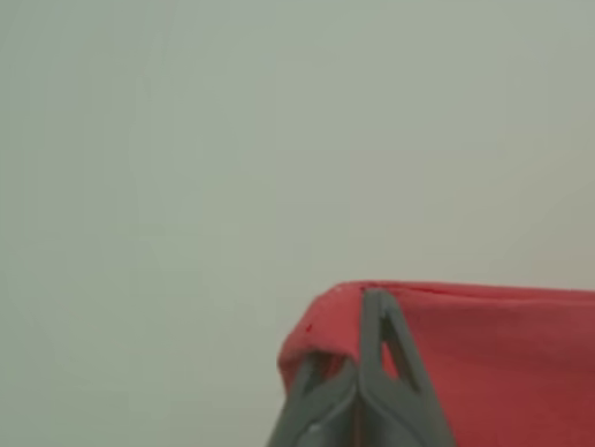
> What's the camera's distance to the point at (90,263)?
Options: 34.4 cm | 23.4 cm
34.4 cm
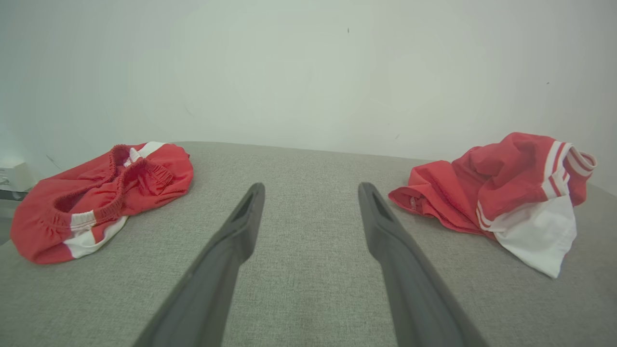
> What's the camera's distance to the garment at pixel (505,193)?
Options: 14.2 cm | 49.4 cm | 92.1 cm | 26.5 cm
26.5 cm
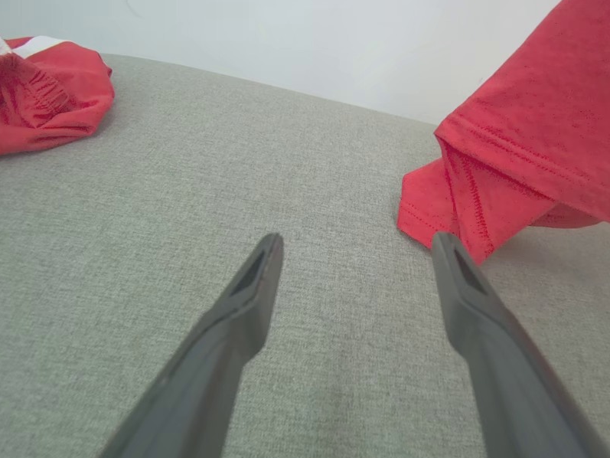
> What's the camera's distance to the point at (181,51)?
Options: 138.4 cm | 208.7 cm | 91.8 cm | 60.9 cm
60.9 cm
